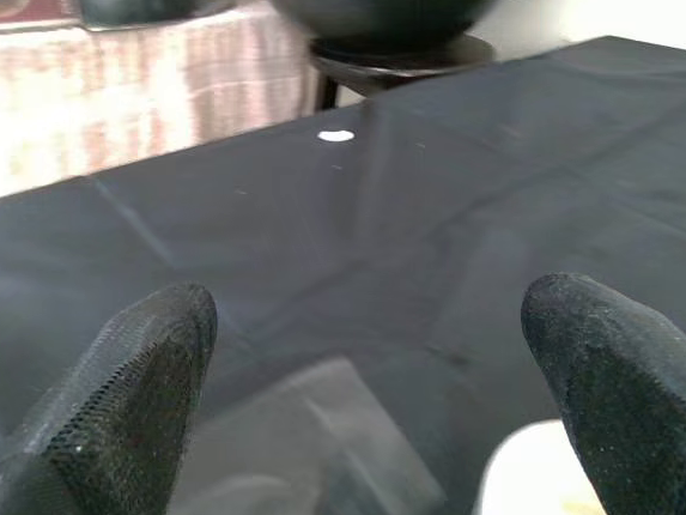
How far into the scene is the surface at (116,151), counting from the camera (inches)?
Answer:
28.4 inches
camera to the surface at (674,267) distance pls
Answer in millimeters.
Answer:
227 millimeters
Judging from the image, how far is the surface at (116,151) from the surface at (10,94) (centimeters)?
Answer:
15.3 centimeters
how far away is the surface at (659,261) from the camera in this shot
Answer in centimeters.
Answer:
23.0 centimeters
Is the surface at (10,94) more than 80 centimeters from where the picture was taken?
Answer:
No
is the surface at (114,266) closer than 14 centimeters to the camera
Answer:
No
